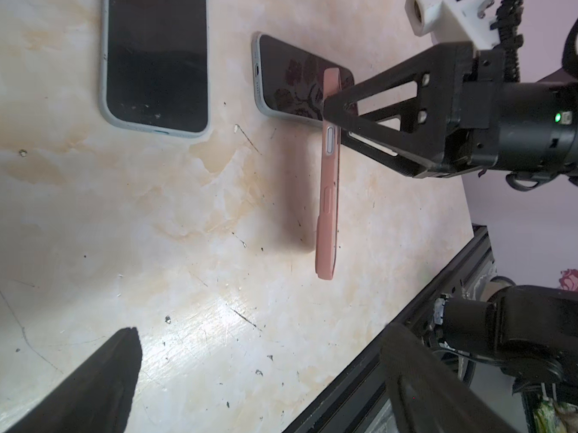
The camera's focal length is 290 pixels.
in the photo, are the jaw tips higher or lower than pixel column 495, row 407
higher
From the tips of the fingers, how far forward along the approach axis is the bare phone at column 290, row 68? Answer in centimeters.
24.2
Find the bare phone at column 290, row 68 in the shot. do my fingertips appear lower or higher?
lower
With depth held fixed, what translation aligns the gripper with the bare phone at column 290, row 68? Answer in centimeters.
right by 3.5 / up by 5.2
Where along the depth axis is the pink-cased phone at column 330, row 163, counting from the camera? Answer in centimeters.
20.9
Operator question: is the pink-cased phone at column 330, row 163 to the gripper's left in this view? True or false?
false
